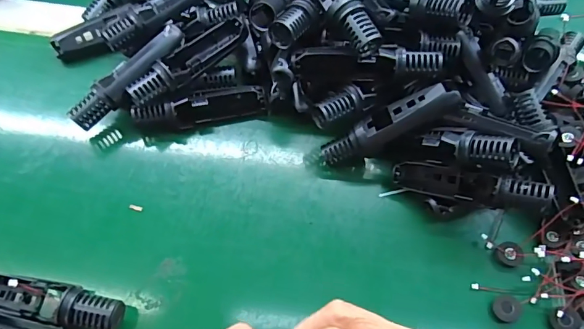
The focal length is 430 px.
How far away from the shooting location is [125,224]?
36.4 cm

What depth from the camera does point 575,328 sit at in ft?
1.093

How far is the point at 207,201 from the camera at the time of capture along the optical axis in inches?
14.75

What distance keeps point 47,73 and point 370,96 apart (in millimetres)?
313

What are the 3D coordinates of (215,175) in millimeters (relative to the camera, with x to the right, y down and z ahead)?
(-69, 10, 386)

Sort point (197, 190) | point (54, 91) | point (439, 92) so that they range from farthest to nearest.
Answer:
1. point (54, 91)
2. point (197, 190)
3. point (439, 92)

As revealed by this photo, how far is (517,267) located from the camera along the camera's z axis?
36.1 cm

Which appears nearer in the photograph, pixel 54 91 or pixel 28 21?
pixel 54 91

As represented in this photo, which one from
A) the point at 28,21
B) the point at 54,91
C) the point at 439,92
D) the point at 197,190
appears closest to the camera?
the point at 439,92

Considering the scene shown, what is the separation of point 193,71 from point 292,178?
5.13 inches

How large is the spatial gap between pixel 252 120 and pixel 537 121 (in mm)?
251

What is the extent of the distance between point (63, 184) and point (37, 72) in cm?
12.4

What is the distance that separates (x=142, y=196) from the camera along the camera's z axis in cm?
37.5

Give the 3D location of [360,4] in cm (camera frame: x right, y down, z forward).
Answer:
(5.4, -12.6, 33.7)

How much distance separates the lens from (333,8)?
13.28 inches

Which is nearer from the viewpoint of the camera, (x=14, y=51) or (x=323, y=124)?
(x=323, y=124)

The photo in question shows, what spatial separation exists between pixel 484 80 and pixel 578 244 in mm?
161

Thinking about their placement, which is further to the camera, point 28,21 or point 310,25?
point 28,21

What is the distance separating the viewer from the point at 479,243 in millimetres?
370

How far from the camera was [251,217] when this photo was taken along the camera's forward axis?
37.0 centimetres

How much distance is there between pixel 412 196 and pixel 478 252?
7.2 centimetres

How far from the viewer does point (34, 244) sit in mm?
356

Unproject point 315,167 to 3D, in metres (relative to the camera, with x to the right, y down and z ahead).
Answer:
(0.022, 0.003, 0.398)
